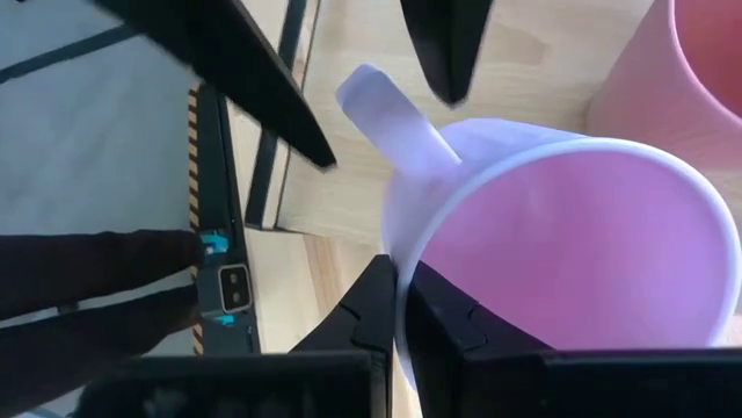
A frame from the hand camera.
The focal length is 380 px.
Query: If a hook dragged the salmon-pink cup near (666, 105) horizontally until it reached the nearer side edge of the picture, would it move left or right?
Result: right
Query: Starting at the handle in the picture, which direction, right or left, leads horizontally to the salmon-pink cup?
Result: right
